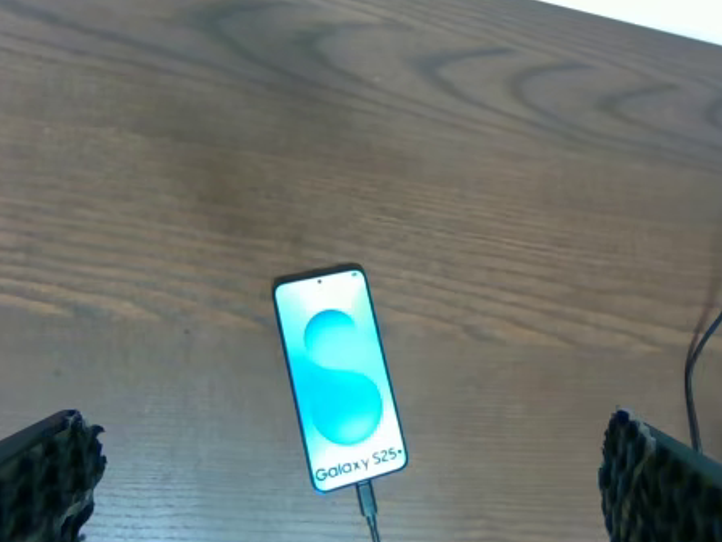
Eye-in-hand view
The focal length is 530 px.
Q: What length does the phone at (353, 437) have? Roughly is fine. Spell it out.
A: sixteen centimetres
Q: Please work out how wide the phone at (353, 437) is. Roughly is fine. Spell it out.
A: seven centimetres
